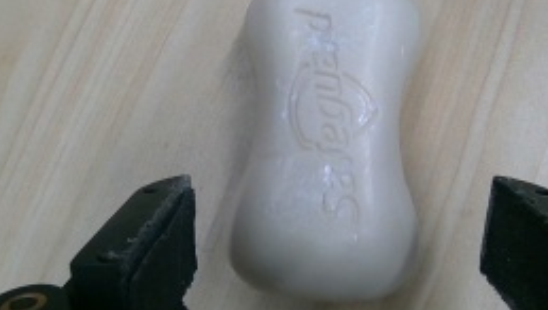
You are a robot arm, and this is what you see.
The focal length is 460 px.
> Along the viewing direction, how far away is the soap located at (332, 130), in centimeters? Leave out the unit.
12
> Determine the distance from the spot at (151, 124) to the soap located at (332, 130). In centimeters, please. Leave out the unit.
7
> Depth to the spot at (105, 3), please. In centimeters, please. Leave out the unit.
17
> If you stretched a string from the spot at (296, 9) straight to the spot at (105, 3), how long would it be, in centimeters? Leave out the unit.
8
